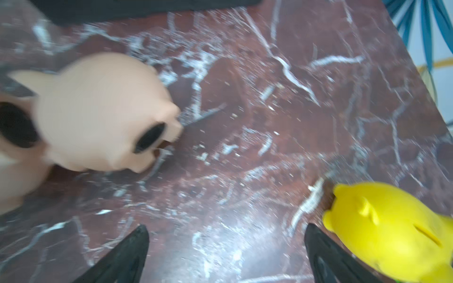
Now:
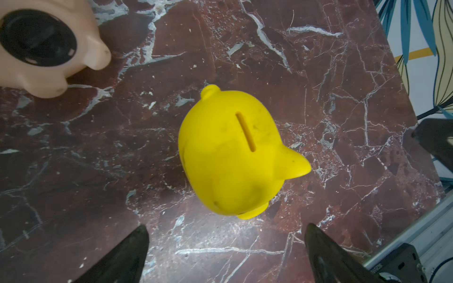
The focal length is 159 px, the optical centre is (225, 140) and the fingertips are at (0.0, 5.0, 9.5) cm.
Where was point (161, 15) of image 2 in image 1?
[201, 74]
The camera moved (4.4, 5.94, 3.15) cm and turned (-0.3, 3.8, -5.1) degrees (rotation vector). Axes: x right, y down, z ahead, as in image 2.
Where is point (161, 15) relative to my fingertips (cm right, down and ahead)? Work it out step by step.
Match in image 1: (201, 74)
Lens distortion: small
Corrected for the turn = (201, 74) rotated by (0.3, -3.8, 5.1) degrees = (196, 70)
Shift in y = 70 - 15 = 55 px
Pixels from centre = 70 - 140 = -70 px
Depth = (focal length * move down - pixels from centre * move ahead) / shift = (159 * 5.94 - (-70) * 3.15) / 55 = (944.46 - (-220.5)) / 55 = 1164.96 / 55 = 21.2 cm
Right of the camera ~ -8.6 cm
Down from the camera ~ -15.8 cm
Offset = (right, down, depth) - fingertips = (-8.6, -15.8, 21.2) - (0.0, 5.0, 9.5) = (-8.6, -20.8, 11.7) cm
Is that point where the fingertips would close? no
